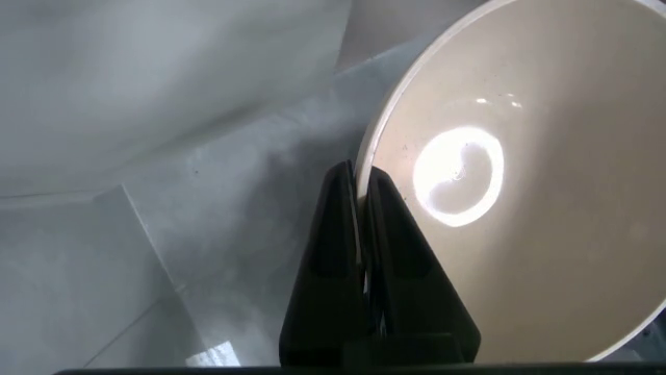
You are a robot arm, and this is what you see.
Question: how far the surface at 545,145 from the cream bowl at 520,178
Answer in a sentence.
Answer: A straight line from the surface at 545,145 to the cream bowl at 520,178 would be 1.9 centimetres long.

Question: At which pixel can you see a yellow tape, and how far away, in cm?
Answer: I don't see any yellow tape in this image.

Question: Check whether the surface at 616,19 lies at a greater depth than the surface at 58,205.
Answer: no

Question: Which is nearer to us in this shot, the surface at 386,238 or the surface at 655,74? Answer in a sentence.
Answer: Of the surface at 386,238 and the surface at 655,74, the lower depth value goes to the surface at 386,238.

